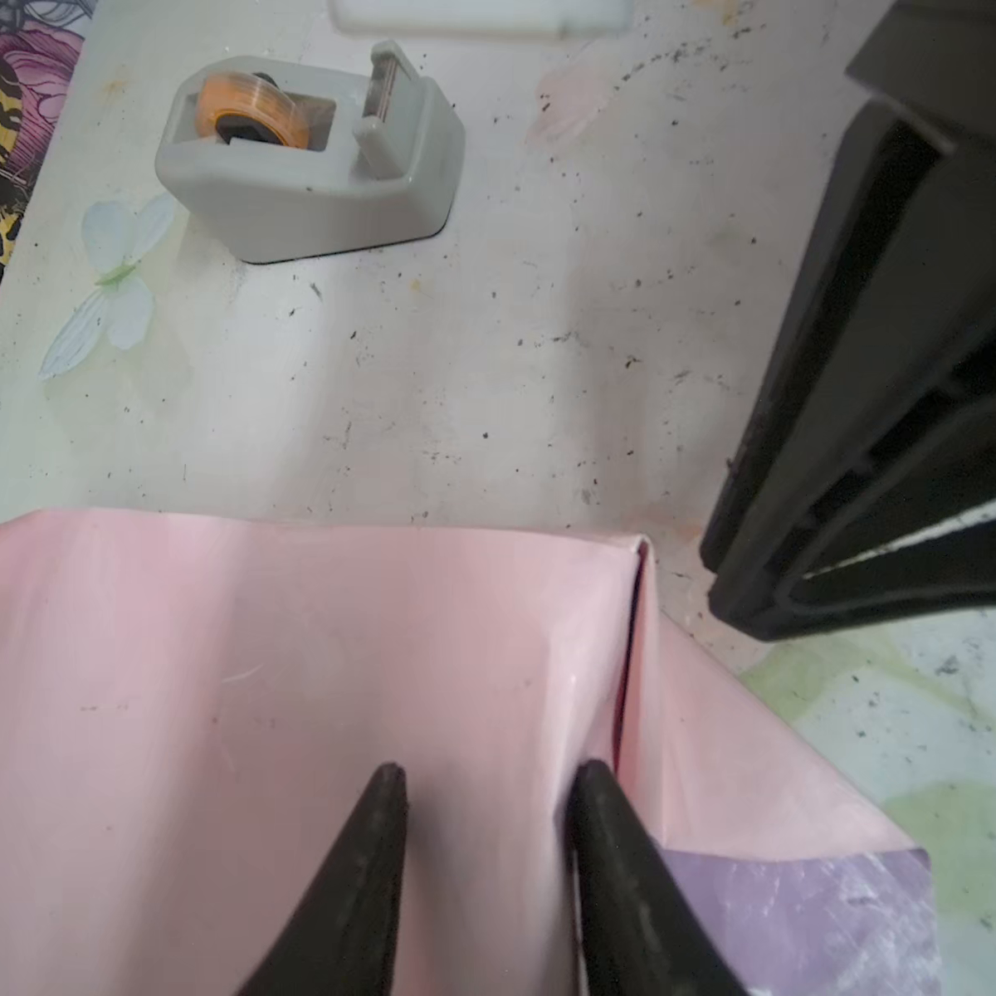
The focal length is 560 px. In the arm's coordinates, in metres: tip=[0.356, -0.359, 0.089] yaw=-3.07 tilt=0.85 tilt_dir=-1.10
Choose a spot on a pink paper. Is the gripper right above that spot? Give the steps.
Pink paper: pixel (173, 679)
Going straight down, the gripper lands at: (489, 803)
Gap right in the image ≈ -0.072 m
Gap up in the image ≈ 0.018 m
Image right, in the arm's axes = (cos(yaw), sin(yaw)) = (cos(-3.07), sin(-3.07)) = (-0.997, -0.072)
Image up, in the arm's axes = (-sin(yaw), cos(yaw)) = (0.072, -0.997)
Move = gap right × image right + gap up × image up = -0.072 × (-0.997, -0.072) + 0.018 × (0.072, -0.997) = (0.073, -0.013) m
Target = tip + move = (0.356, -0.359) + (0.073, -0.013) = (0.429, -0.372) m
Distance to move = √(0.073² + (-0.013)²) = 0.074 m
Lined up (within 0.02 m)? 0.074 ≥ 0.02, so no
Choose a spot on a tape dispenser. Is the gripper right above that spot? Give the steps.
Tape dispenser: pixel (311, 160)
Going straight down, the gripper lands at: (489, 803)
Gap right in the image ≈ -0.087 m
Gap up in the image ≈ 0.194 m
Image right, in the arm's axes = (cos(yaw), sin(yaw)) = (cos(-3.07), sin(-3.07)) = (-0.997, -0.072)
Image up, in the arm's axes = (-sin(yaw), cos(yaw)) = (0.072, -0.997)
Move = gap right × image right + gap up × image up = -0.087 × (-0.997, -0.072) + 0.194 × (0.072, -0.997) = (0.101, -0.187) m
Target = tip + move = (0.356, -0.359) + (0.101, -0.187) = (0.457, -0.546) m
Distance to move = √(0.101² + (-0.187)²) = 0.213 m
Lined up (within 0.02 m)? 0.213 ≥ 0.02, so no
